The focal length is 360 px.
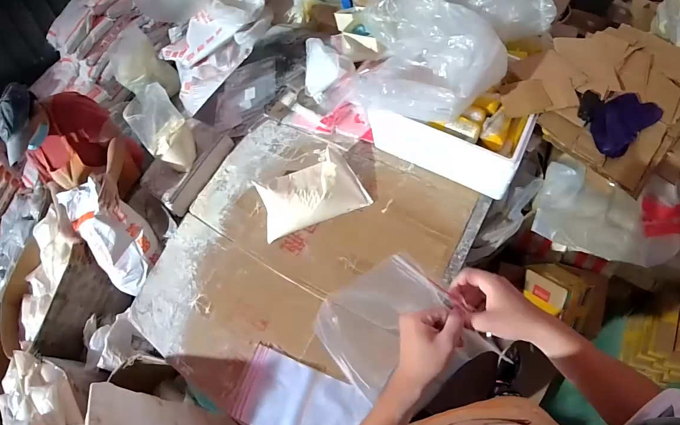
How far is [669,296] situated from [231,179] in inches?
74.33

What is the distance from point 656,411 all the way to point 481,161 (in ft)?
2.535

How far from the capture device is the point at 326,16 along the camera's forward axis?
147.0 centimetres

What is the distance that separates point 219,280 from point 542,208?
102.8cm

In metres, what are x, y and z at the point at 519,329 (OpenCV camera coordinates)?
(0.214, 0.146, 0.388)

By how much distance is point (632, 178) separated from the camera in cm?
73.8

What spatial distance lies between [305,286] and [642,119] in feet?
3.647

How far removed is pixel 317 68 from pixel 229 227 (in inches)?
24.17

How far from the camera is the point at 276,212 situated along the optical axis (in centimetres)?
109.0

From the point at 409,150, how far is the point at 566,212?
51.9cm

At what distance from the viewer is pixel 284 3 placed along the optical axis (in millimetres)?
1693

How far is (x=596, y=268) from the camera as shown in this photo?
1.174m

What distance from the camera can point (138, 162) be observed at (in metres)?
1.361

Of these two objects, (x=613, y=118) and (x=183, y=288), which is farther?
(x=183, y=288)

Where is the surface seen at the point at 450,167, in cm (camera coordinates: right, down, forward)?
(31.5, -12.9, 100.8)

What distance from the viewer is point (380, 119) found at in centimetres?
101.3

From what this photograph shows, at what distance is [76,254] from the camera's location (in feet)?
4.317

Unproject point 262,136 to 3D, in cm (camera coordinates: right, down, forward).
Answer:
(-28.7, -27.2, 128.6)

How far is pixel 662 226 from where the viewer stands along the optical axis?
0.788 metres

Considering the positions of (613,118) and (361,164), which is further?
(361,164)
